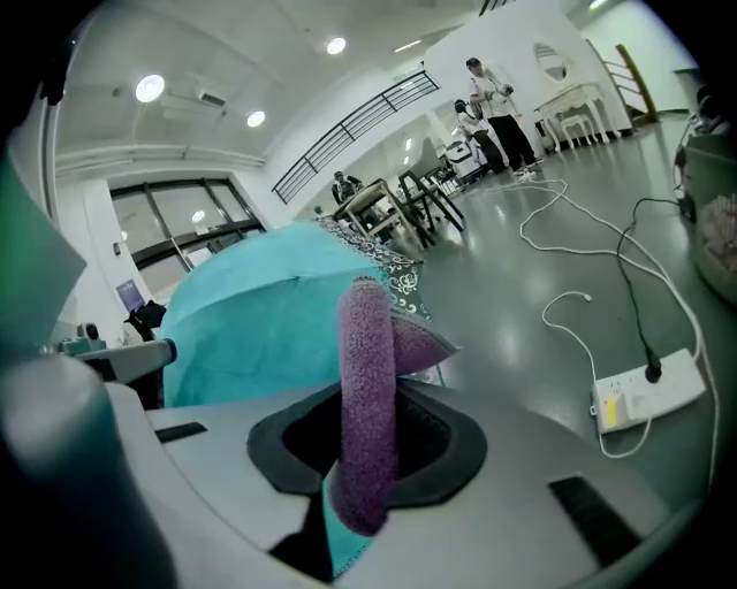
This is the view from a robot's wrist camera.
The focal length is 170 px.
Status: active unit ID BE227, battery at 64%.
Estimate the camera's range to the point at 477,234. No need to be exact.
108 cm
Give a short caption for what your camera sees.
Fisheye view of a bright indoor workspace
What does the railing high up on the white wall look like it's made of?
The railing looks like it's made of dark-painted metal.
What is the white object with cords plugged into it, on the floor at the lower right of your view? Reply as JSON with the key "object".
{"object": "power strip"}
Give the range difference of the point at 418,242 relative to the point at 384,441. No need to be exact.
138 cm
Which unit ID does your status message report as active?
The active unit ID is BE227.
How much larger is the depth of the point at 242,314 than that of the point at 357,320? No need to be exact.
9 cm
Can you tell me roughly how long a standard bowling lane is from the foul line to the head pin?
It's 60 feet, or about 18.3 metres, from the foul line to the head pin.
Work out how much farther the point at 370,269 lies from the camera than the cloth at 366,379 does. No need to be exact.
18 cm
